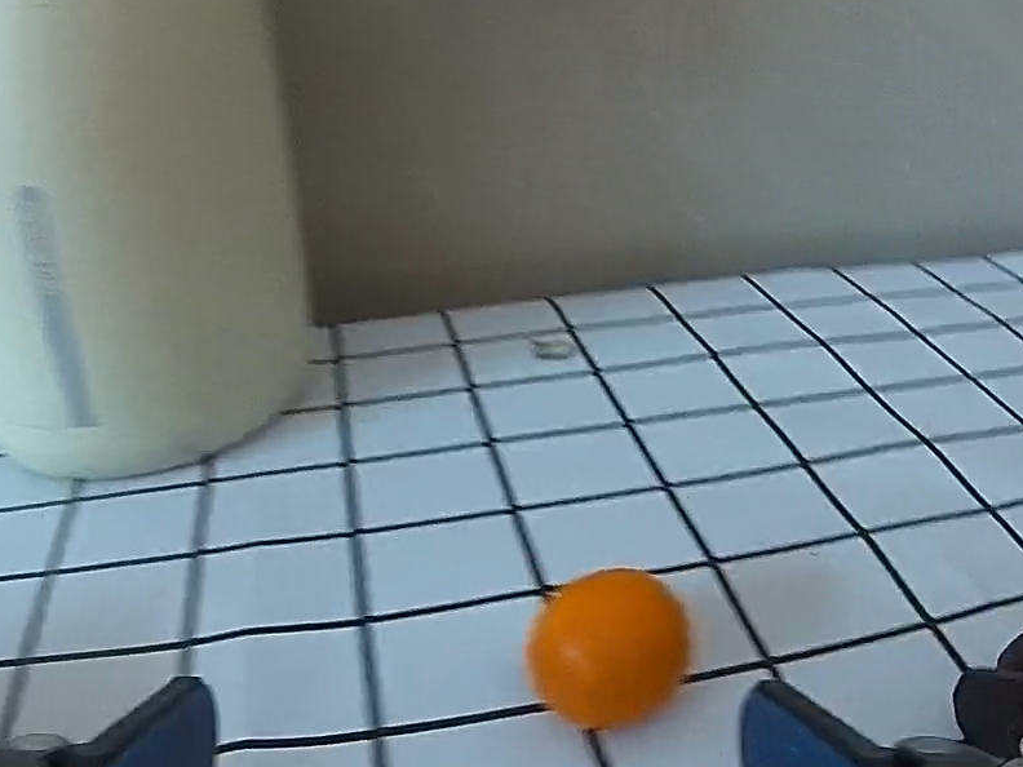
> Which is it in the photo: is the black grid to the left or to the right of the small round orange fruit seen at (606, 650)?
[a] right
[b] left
a
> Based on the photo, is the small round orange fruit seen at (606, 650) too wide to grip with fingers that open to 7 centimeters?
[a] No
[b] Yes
a
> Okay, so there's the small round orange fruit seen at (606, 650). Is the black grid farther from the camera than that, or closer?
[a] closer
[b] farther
b
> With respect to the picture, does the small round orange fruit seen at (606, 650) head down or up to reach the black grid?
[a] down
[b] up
b
